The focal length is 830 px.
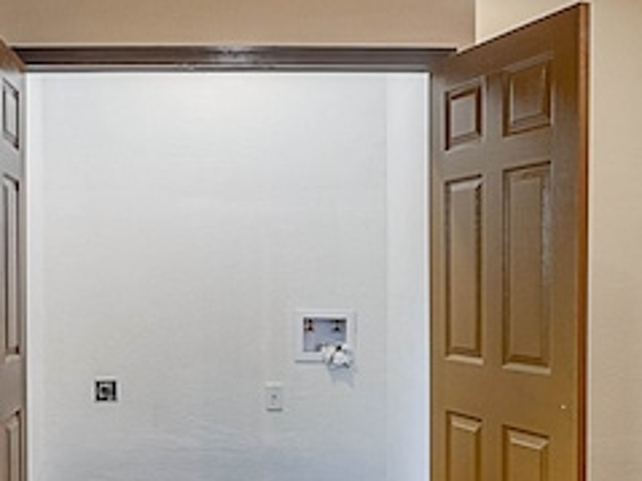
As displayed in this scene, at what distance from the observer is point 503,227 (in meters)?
2.58

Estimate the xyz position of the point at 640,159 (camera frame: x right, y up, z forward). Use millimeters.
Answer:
(1465, 364, 4070)

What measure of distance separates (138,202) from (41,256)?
536 millimetres

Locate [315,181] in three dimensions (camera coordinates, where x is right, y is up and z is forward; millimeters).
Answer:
(-41, 279, 4068)

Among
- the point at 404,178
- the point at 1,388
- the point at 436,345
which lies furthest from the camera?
the point at 404,178

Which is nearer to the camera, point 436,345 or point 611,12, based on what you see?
point 436,345

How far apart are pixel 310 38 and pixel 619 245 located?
6.56 ft

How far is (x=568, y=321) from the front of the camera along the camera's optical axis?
7.60ft

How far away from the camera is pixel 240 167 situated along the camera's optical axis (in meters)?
4.03

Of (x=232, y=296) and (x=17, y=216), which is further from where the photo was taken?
(x=232, y=296)

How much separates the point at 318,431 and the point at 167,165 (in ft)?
4.88

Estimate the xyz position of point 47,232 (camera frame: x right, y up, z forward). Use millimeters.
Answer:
(-1336, 36, 3917)

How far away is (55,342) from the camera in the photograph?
12.8ft

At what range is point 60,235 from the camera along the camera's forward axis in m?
3.92

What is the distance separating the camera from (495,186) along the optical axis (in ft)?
8.57

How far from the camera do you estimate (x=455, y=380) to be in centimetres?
279

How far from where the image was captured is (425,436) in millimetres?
3175

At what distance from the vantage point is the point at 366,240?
4.08m

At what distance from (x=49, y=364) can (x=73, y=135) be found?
1.11m

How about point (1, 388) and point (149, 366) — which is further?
point (149, 366)

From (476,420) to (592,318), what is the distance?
1.47 meters

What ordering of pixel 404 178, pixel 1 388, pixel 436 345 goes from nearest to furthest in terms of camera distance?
1. pixel 1 388
2. pixel 436 345
3. pixel 404 178

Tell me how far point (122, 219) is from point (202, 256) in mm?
430
